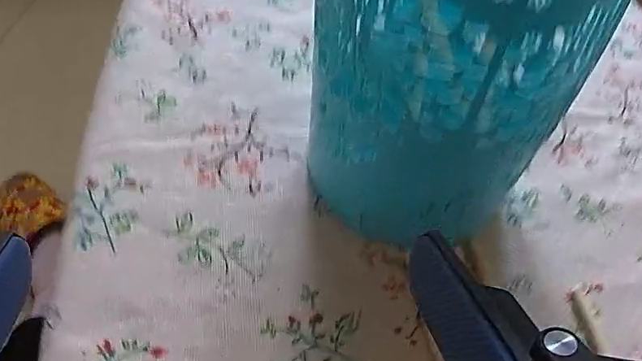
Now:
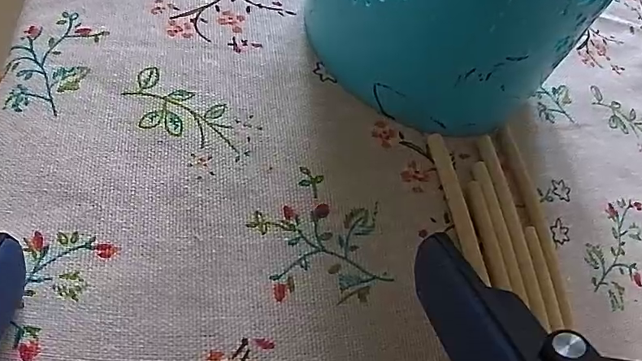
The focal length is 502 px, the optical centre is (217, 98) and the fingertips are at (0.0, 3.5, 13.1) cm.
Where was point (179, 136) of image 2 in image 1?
[208, 265]
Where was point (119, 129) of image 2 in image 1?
[164, 261]
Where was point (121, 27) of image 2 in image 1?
[161, 177]
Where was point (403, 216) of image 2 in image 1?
[382, 318]
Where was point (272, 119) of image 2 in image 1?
[280, 248]
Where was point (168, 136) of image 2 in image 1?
[201, 265]
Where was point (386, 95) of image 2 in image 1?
[370, 223]
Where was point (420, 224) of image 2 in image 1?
[396, 323]
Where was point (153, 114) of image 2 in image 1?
[189, 249]
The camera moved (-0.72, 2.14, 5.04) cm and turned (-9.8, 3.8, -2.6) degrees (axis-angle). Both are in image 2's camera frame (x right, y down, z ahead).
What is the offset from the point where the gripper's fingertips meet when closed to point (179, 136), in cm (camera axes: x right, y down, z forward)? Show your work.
In image 1: (208, 265)
Lens distortion: too large to triangulate
Depth by eye: about 15.1 cm
Right of the camera = (x - centre x) * depth / focal length = (179 - 217) * 15.1 / 502 = -1.1 cm
Down from the camera = (y - centre y) * depth / focal length = (136 - 98) * 15.1 / 502 = 1.1 cm
Offset = (right, down, depth) - fingertips = (-1.1, 1.1, 15.1) - (0.0, 3.5, 13.1) = (-1.1, -2.4, 2.0) cm
Between the fingers? no
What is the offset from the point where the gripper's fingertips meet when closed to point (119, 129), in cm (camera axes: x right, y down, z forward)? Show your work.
In image 1: (164, 261)
Lens distortion: too large to triangulate
Depth by eye: about 15.1 cm
Right of the camera = (x - centre x) * depth / focal length = (119 - 217) * 15.1 / 502 = -2.9 cm
Down from the camera = (y - centre y) * depth / focal length = (129 - 98) * 15.1 / 502 = 0.9 cm
Offset = (right, down, depth) - fingertips = (-2.9, 0.9, 15.1) - (0.0, 3.5, 13.1) = (-2.9, -2.6, 2.0) cm
Between the fingers? no
